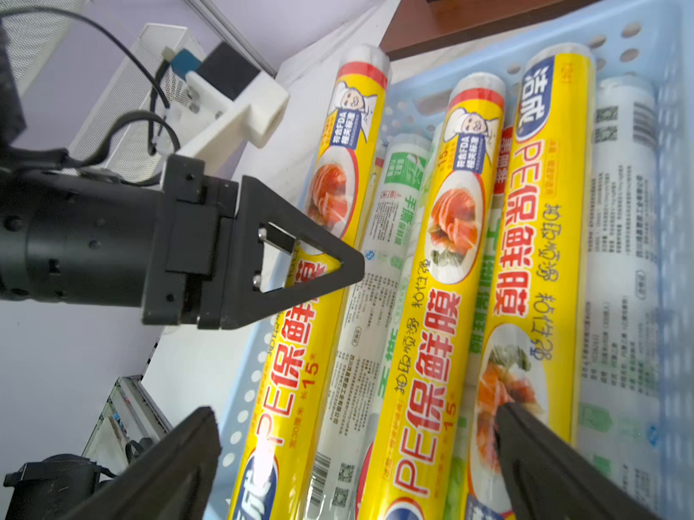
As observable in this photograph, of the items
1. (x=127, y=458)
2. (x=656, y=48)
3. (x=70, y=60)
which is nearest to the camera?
(x=656, y=48)

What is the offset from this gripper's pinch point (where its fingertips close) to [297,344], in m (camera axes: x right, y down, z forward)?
(-0.030, -0.005, 0.068)

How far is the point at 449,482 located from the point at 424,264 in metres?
0.104

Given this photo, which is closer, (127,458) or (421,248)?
(421,248)

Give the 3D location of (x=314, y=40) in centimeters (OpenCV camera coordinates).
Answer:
(-7.0, -44.7, 63.0)

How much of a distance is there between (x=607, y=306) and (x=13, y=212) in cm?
26.9

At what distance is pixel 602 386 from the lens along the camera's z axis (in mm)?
129

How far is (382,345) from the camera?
224 millimetres

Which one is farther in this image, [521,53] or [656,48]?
[521,53]

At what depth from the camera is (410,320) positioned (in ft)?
0.539

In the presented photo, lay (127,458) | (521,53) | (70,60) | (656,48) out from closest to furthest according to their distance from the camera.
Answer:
1. (656,48)
2. (521,53)
3. (127,458)
4. (70,60)

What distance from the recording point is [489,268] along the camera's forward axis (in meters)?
0.173

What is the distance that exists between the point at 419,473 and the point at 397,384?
3.7 cm

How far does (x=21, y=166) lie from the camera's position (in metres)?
0.132

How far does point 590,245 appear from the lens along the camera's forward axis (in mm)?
150

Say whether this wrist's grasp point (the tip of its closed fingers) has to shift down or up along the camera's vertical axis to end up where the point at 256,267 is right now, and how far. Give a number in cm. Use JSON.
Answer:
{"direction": "up", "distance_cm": 4.6}

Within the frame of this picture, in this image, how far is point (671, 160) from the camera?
0.434ft

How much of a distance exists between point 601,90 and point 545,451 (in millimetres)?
207

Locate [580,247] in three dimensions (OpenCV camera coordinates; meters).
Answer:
(0.111, -0.006, 0.135)

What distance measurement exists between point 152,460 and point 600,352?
17.6cm

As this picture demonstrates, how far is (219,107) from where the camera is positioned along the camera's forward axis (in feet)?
0.572

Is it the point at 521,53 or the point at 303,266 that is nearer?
the point at 303,266

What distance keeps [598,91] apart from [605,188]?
2.67 inches

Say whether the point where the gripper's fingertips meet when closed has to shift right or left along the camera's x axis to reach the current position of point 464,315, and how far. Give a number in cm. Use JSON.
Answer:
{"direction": "right", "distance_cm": 6.1}

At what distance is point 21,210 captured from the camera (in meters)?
0.127

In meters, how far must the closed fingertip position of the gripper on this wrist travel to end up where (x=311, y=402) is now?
0.074

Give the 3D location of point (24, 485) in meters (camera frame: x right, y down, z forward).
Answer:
(-0.302, 0.197, 0.284)
